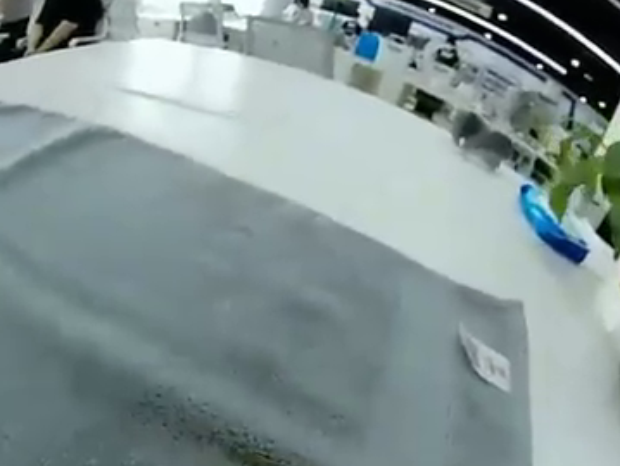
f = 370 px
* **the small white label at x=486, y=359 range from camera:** 7.7 inches
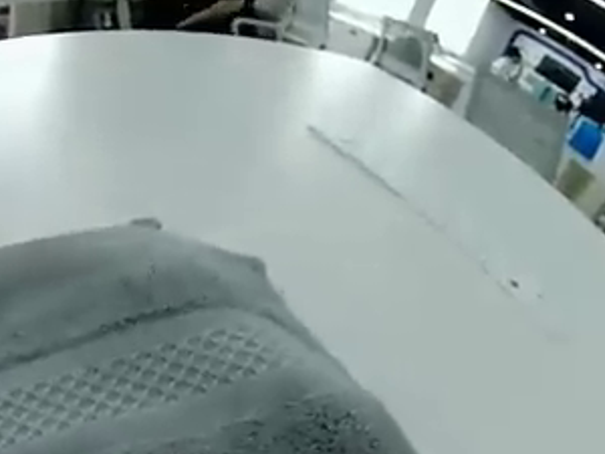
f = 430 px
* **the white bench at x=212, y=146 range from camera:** 12.3 inches
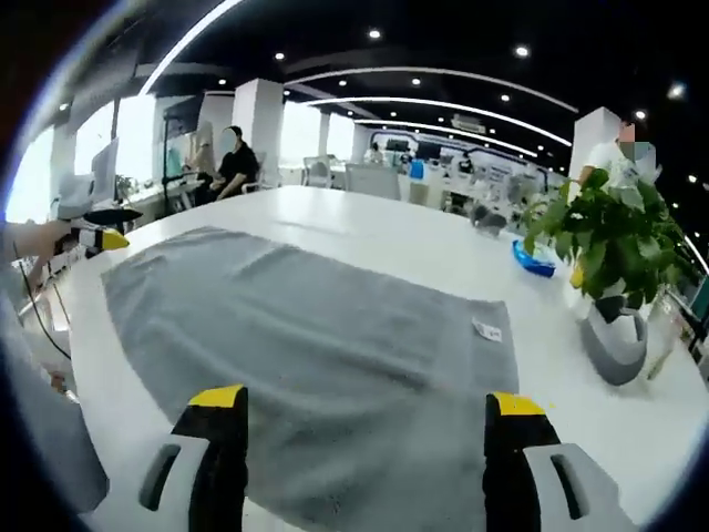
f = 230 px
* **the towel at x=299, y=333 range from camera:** 9.4 inches
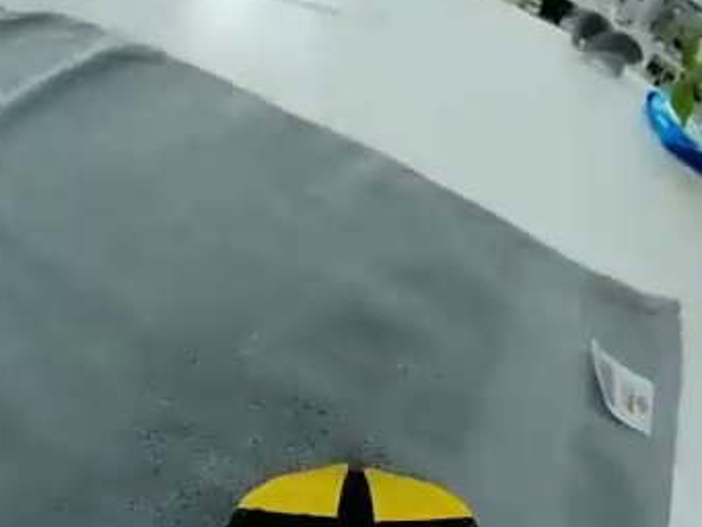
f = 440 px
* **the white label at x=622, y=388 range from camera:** 6.5 inches
